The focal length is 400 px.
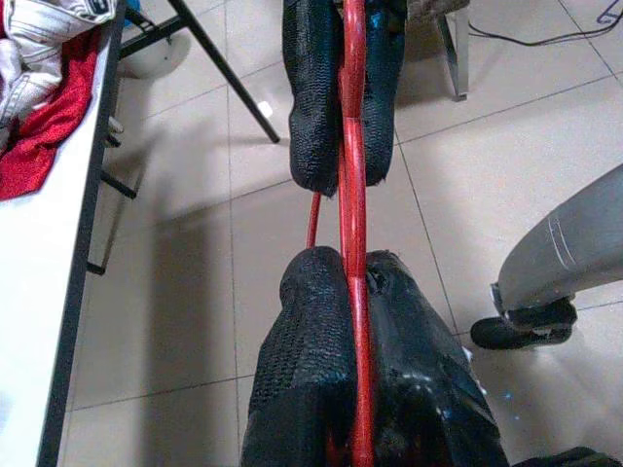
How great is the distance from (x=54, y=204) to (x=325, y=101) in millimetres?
418

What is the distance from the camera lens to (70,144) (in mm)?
442

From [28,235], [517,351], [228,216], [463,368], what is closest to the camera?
[463,368]

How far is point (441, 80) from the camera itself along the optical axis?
1168 mm

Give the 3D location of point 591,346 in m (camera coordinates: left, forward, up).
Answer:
(-0.554, 0.786, -0.222)

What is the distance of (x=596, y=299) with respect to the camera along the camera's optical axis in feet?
2.676

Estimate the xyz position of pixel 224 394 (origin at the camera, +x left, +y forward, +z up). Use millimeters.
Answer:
(238, 1032, -416)

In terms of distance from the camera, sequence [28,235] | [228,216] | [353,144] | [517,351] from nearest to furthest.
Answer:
[353,144] → [28,235] → [517,351] → [228,216]

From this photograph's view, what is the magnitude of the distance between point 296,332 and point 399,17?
0.334ft

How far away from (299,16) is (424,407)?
9.8 cm

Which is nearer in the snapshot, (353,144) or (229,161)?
(353,144)

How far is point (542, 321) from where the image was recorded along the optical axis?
58.1 cm

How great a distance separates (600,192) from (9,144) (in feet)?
2.120

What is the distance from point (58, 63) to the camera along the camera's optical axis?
47.6 centimetres

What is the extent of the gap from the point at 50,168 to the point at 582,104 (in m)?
1.159

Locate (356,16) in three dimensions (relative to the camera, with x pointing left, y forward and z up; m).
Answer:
(-0.009, 0.085, 0.048)

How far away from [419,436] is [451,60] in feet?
4.206

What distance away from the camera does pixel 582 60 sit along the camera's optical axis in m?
1.048

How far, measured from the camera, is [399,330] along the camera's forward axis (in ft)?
0.210

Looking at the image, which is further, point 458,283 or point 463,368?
point 458,283

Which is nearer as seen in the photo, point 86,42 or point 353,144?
point 353,144

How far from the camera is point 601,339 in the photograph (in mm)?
786

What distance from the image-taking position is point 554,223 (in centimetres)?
42.4
